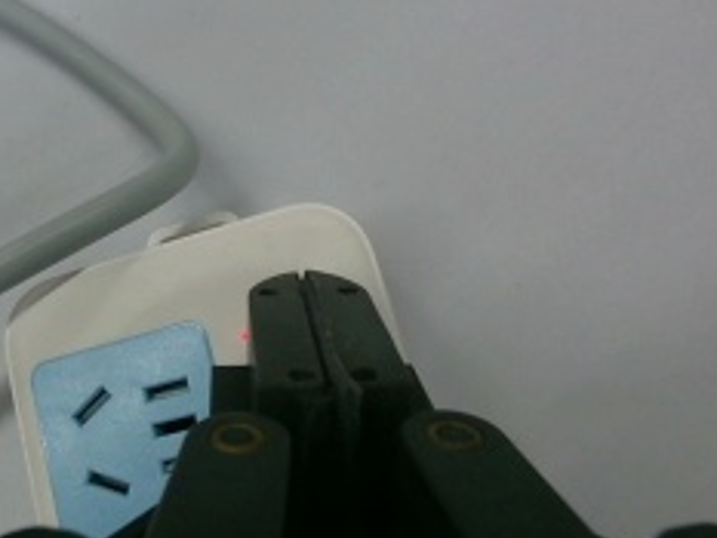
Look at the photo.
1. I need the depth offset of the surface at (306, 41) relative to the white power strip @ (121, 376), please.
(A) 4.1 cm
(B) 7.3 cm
(A) 4.1 cm
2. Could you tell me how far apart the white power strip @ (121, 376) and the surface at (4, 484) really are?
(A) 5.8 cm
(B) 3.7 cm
(A) 5.8 cm
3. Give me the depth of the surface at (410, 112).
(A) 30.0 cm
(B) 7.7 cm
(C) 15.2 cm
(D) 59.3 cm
(C) 15.2 cm
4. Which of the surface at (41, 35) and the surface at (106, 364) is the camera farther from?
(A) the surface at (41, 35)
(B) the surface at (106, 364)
(A) the surface at (41, 35)
